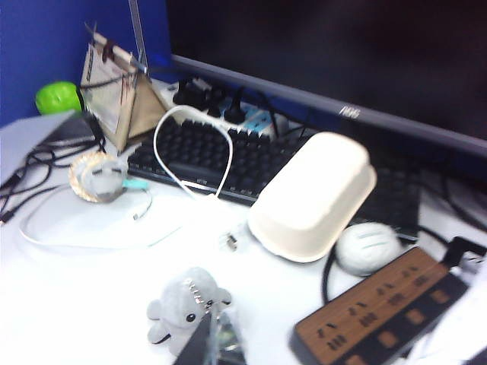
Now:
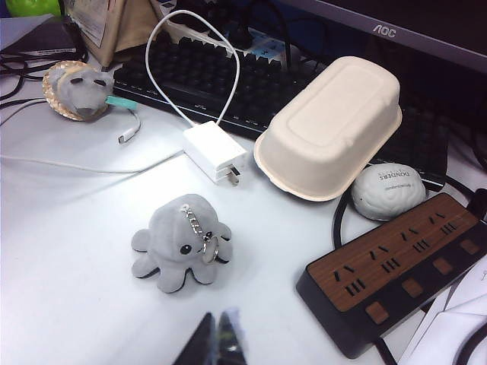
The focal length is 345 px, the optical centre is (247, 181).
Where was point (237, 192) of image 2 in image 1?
[237, 255]
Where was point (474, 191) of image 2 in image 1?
[450, 240]
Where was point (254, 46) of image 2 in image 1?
[247, 120]
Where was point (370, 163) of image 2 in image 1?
[350, 223]
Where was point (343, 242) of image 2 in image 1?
[330, 298]
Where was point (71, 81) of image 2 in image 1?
[92, 173]
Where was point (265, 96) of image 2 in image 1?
[256, 167]
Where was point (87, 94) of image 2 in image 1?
[106, 182]
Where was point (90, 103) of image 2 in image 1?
[109, 188]
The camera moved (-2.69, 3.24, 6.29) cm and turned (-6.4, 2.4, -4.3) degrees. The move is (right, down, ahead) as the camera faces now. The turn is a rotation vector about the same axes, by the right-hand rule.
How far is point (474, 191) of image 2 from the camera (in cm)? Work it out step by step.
Match in image 1: (450, 240)
Lens distortion: small
Without the rotation = (450, 240) rotated by (6.4, -2.4, 4.3) degrees = (425, 214)
Disparity in x = 425 − 474 = -49 px
Pixels from centre = 425 − 247 = 178 px
Depth = (focal length × move right − pixels from centre × move ahead) / disparity = (345 × (-2.69) − 178 × 6.29) / (-49) = (-928.05 − 1119.62) / (-49) = -2047.67 / (-49) = 41.8 cm
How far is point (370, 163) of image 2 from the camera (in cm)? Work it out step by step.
Match in image 1: (350, 223)
Lens distortion: small
Without the rotation = (350, 223) rotated by (6.4, -2.4, 4.3) degrees = (332, 191)
Disparity in x = 332 − 370 = -38 px
Pixels from centre = 332 − 247 = 85 px
Depth = (focal length × move right − pixels from centre × move ahead) / disparity = (345 × (-2.69) − 85 × 6.29) / (-38) = (-928.05 − 534.65) / (-38) = -1462.7 / (-38) = 38.5 cm
